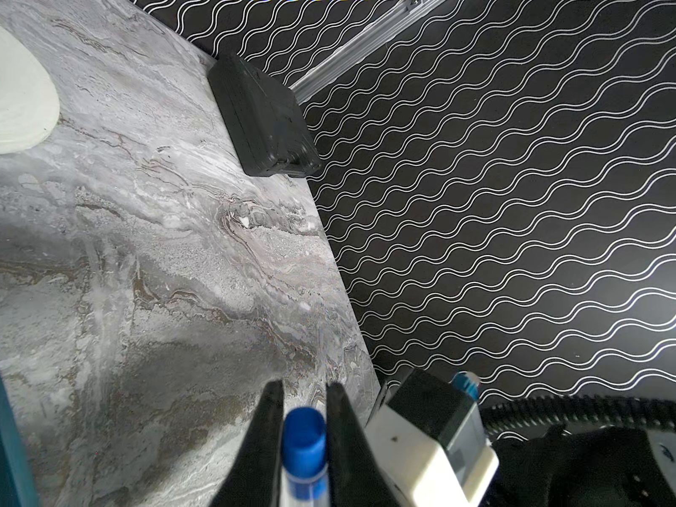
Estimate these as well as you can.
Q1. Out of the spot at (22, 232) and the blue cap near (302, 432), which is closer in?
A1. The blue cap near (302, 432)

